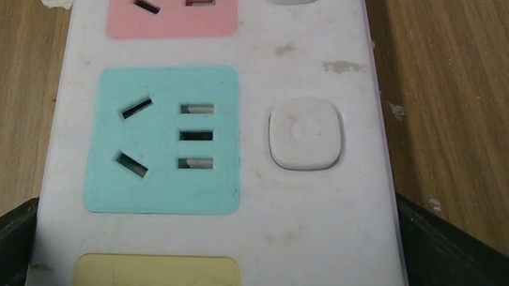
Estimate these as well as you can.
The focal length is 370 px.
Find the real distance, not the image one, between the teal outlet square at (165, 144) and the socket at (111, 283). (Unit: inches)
1.2 in or so.
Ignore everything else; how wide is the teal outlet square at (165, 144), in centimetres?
About 3.3 cm, judging by the image.
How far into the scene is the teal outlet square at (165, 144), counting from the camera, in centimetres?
About 8.1 cm from the camera.
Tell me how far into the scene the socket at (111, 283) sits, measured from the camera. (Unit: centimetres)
Roughly 7.2 cm from the viewpoint.
